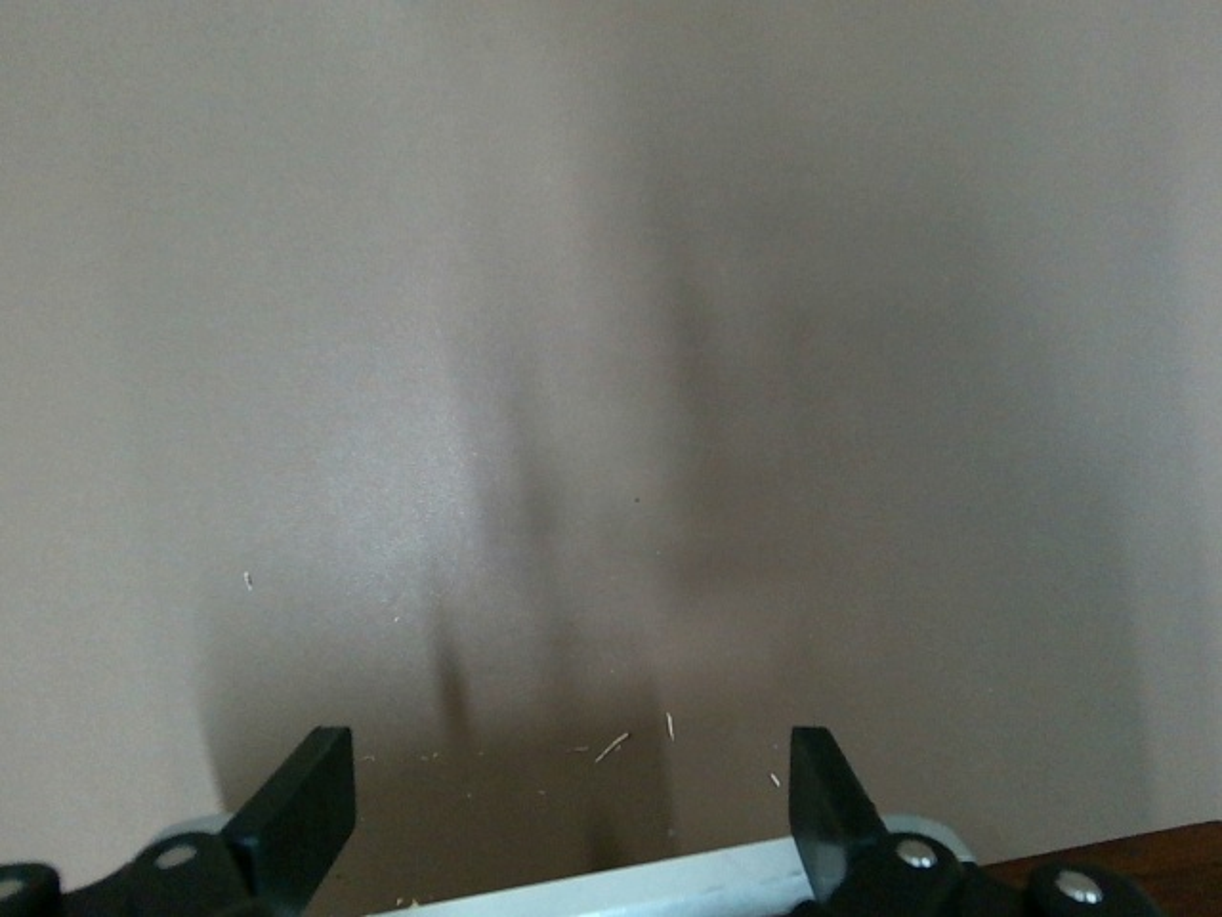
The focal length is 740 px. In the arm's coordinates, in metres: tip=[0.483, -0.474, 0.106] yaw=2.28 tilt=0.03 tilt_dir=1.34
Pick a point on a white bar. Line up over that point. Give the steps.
White bar: pixel (669, 883)
Spot straight below the gripper: (583, 597)
Gap right in the picture ≈ 0.020 m
Gap up in the picture ≈ -0.021 m
Picture right, in the arm's axes = (cos(yaw), sin(yaw)) = (cos(2.28), sin(2.28)) = (-0.651, 0.759)
Picture up, in the arm's axes = (-sin(yaw), cos(yaw)) = (-0.759, -0.651)
Move = gap right · picture right + gap up · picture up = 0.020 · (-0.651, 0.759) + (-0.021) · (-0.759, -0.651) = (0.003, 0.029) m
Goal = tip + move = (0.483, -0.474) + (0.003, 0.029) = (0.486, -0.445) m
Distance to move = √(0.003² + 0.029²) = 0.029 m
Already lined up (within 0.02 m)? 0.029 ≥ 0.02, so no
